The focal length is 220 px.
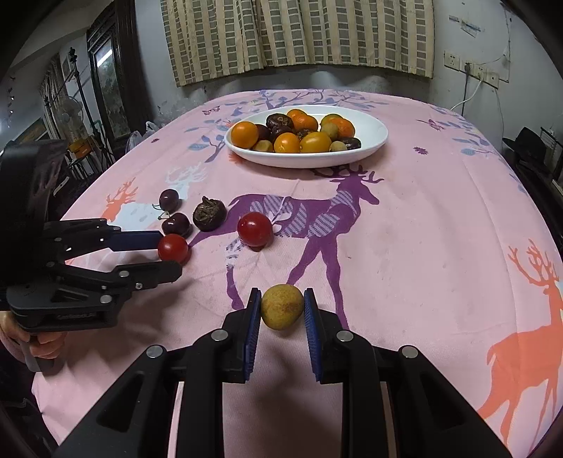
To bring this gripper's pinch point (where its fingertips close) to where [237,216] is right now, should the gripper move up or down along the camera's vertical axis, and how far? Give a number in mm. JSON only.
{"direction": "up", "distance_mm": 61}

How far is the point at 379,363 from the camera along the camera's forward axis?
0.062 meters

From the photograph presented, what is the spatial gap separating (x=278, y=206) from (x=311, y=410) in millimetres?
183

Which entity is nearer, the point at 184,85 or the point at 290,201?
the point at 290,201

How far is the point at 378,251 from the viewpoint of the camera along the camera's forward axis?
0.555ft

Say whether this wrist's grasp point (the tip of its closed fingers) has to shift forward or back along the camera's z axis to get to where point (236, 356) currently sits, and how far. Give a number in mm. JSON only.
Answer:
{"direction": "back", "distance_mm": 62}

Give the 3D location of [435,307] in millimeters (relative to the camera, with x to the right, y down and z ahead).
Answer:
(113, 50, 126)

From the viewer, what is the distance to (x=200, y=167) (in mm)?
309

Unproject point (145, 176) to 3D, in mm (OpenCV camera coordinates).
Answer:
(-251, -116, 326)

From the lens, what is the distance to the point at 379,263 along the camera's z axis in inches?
6.35

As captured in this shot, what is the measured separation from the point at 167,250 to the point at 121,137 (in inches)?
72.78

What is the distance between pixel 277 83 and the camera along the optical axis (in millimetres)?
939

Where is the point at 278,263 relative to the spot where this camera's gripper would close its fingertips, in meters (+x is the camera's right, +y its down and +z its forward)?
(-0.005, -0.017, 0.047)

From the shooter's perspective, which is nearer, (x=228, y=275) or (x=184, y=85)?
(x=228, y=275)

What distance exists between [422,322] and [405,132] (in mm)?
367

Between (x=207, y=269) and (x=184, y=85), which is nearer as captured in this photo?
(x=207, y=269)

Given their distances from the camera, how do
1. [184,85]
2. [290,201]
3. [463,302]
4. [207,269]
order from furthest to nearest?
[184,85], [290,201], [207,269], [463,302]

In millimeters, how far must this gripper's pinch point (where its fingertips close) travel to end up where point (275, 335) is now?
28

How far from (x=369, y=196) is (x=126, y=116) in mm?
1764

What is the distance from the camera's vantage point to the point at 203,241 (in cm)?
20.4

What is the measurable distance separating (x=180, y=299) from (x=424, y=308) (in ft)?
0.626

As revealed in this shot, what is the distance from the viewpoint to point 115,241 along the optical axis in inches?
5.99

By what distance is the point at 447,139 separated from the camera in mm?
308

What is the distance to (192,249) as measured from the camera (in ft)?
0.654

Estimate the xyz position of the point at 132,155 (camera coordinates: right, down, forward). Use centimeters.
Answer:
(-37.5, -21.1, 41.7)

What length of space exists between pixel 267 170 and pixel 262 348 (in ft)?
0.704

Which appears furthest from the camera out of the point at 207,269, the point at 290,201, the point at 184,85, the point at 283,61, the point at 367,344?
the point at 184,85
